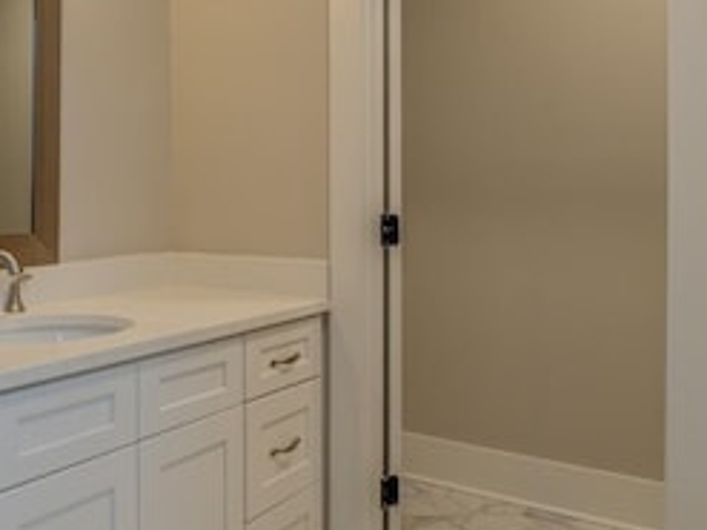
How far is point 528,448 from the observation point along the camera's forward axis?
3655 mm

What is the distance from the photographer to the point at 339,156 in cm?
248

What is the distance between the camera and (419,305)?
12.8ft

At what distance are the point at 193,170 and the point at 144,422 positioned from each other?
3.62 ft

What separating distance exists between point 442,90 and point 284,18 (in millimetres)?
1368

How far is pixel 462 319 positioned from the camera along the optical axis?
3.80 metres

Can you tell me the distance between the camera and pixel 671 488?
2.09 metres

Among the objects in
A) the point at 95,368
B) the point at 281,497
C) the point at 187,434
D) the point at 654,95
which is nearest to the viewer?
the point at 95,368

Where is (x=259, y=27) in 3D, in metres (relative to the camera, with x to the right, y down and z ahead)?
(-0.27, -0.64, 2.61)

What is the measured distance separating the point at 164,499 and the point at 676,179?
1.21 m

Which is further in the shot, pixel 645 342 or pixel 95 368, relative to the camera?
pixel 645 342

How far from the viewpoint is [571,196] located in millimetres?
3564

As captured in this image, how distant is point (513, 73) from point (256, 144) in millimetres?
1386

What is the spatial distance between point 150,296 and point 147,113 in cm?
55

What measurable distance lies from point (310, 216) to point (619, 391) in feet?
4.87

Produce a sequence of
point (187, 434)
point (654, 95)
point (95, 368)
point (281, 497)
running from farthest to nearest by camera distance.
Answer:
point (654, 95) > point (281, 497) > point (187, 434) > point (95, 368)

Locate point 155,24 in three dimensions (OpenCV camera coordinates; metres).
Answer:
(-0.57, -0.69, 2.69)

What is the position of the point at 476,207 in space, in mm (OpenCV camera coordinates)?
(439, -209, 3767)

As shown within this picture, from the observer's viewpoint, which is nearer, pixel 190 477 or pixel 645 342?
pixel 190 477

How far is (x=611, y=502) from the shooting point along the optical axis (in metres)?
3.47

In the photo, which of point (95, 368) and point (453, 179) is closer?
point (95, 368)

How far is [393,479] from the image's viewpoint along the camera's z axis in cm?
260

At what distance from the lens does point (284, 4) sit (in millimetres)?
2559
